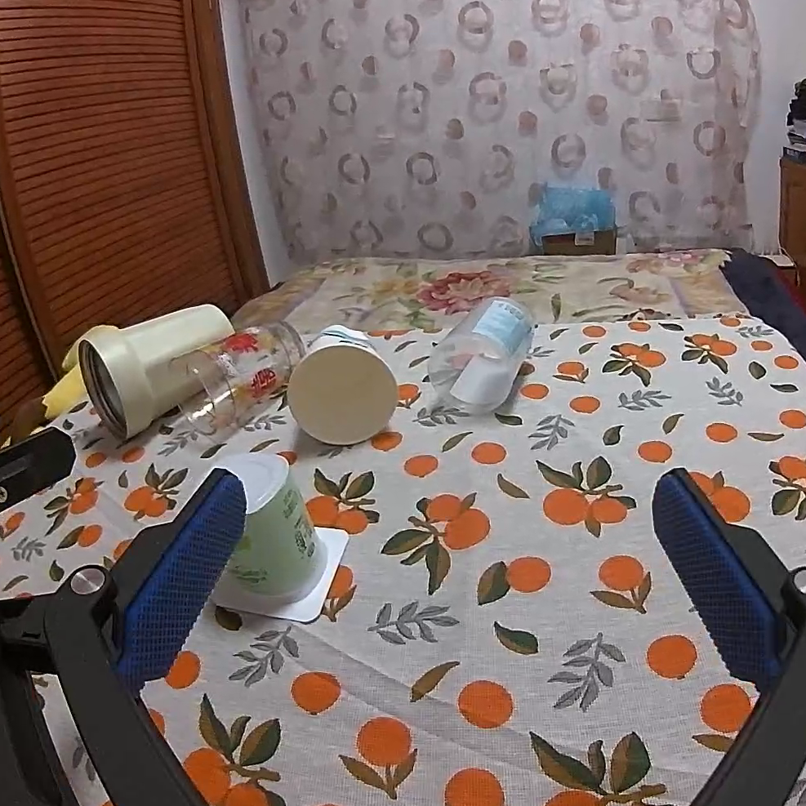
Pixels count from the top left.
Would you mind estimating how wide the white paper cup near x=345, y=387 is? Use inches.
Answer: Around 2.7 in, I'd say.
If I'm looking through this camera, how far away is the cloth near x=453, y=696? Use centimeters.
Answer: 16.0 cm, roughly.
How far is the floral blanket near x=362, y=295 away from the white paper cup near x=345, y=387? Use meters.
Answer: I'd say 1.109 m.
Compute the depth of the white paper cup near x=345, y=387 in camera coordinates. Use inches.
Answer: The white paper cup near x=345, y=387 sits about 12.6 in away.
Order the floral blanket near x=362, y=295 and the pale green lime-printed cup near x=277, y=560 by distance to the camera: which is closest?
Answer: The pale green lime-printed cup is closest.
